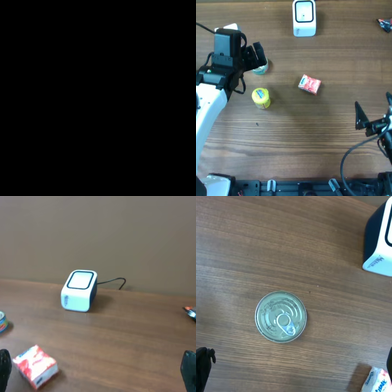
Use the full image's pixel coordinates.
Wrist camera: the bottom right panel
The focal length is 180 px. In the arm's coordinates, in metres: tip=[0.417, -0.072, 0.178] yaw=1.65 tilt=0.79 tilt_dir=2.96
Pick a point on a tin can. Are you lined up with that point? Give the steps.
Tin can: pixel (281, 317)
Where the gripper would land if lowered vertically: (267, 351)
Error right in the picture ≈ 0.015 m
Error up in the picture ≈ 0.048 m
Picture right, in the arm's axes = (cos(yaw), sin(yaw)) = (cos(1.65), sin(1.65)) = (-0.079, 0.997)
Picture up, in the arm's axes = (-sin(yaw), cos(yaw)) = (-0.997, -0.079)
Move = error right × picture right + error up × picture up = 0.015 × (-0.079, 0.997) + 0.048 × (-0.997, -0.079) = (-0.049, 0.011) m
Target = tip + move = (0.417, -0.072) + (-0.049, 0.011) = (0.368, -0.061) m
Length of the move = √((-0.049)² + 0.011²) = 0.050 m
Lined up (within 0.02 m)? 0.050 ≥ 0.02, so no
